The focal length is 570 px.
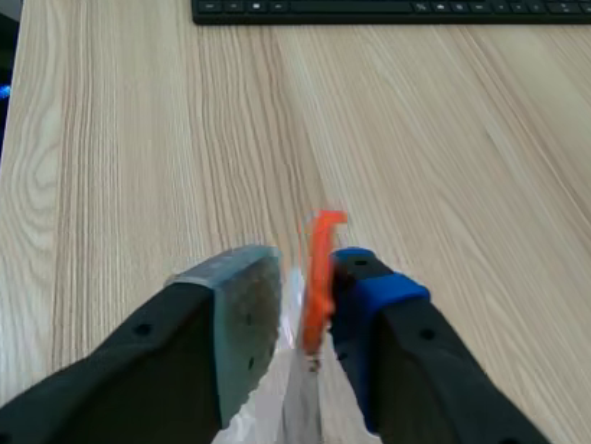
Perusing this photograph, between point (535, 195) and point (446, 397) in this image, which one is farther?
point (535, 195)

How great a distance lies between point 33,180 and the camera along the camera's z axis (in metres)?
0.377

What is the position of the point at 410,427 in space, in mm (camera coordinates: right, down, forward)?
(17, 31, 81)

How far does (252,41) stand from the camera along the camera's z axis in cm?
49.0

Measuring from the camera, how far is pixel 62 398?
0.072 metres

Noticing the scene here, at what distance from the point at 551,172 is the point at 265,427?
278mm

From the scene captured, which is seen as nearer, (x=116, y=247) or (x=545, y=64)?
(x=116, y=247)

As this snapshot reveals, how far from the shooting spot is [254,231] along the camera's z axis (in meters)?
0.356

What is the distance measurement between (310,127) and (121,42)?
0.585 ft

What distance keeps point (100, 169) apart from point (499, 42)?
0.364 metres

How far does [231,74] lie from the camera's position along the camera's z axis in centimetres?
46.0

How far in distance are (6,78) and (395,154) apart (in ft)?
2.160

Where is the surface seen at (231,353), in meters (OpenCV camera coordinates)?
(-0.012, 0.025, 0.109)

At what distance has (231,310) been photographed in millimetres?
107

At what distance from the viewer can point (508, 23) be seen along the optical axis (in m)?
0.534

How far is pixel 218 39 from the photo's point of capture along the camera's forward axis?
48.9cm

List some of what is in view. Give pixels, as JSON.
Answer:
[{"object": "orange clip", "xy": [320, 273]}]

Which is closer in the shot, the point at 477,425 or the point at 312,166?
the point at 477,425
